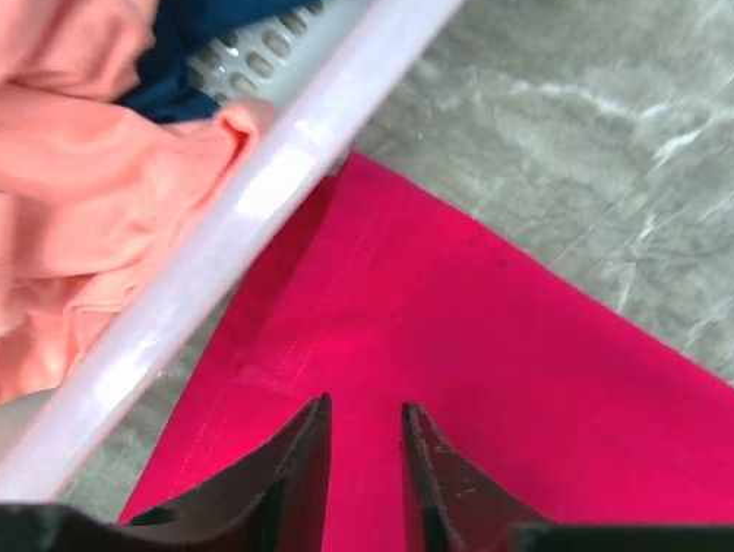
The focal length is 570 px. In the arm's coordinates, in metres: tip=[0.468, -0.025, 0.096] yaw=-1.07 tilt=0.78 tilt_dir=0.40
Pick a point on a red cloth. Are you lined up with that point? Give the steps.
Red cloth: pixel (385, 300)
Spot straight below the gripper: (355, 369)
Gap right in the image ≈ 0.011 m
Gap up in the image ≈ 0.027 m
Image right, in the arm's axes = (cos(yaw), sin(yaw)) = (cos(-1.07), sin(-1.07)) = (0.480, -0.877)
Image up, in the arm's axes = (-sin(yaw), cos(yaw)) = (0.877, 0.480)
Move = gap right · image right + gap up · image up = 0.011 · (0.480, -0.877) + 0.027 · (0.877, 0.480) = (0.029, 0.003) m
Goal = tip + move = (0.468, -0.025) + (0.029, 0.003) = (0.497, -0.022) m
Distance to move = √(0.029² + 0.003²) = 0.029 m
Lined up (within 0.02 m)? 0.029 ≥ 0.02, so no
